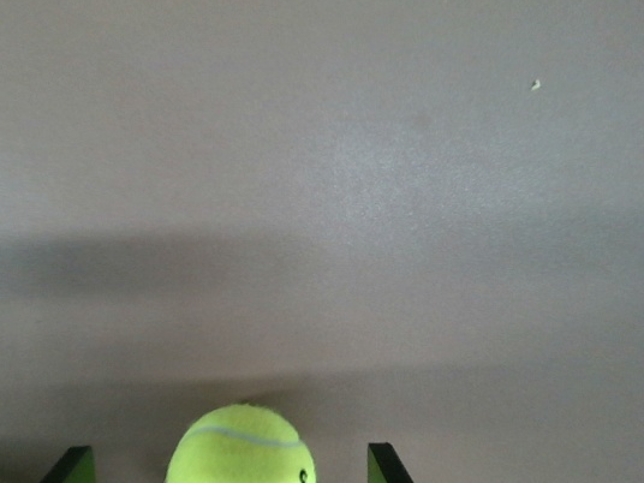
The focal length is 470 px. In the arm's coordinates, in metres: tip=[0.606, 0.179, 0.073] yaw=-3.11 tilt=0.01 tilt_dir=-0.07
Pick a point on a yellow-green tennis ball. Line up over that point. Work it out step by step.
Yellow-green tennis ball: at (242, 470)
Where the gripper would land: (239, 396)
Error right in the image ≈ 0.002 m
Error up in the image ≈ -0.018 m
Image right, in the arm's axes = (cos(yaw), sin(yaw)) = (cos(-3.11), sin(-3.11)) = (-1.000, -0.032)
Image up, in the arm's axes = (-sin(yaw), cos(yaw)) = (0.032, -1.000)
Move = error right × image right + error up × image up = 0.002 × (-1.000, -0.032) + (-0.018) × (0.032, -1.000) = (-0.003, 0.018) m
New position = tip + move = (0.606, 0.179) + (-0.003, 0.018) = (0.603, 0.197) m
Distance to move = √((-0.003)² + 0.018²) = 0.018 m
Lined up to begin with (within 0.02 m)? 0.018 < 0.02, so yes
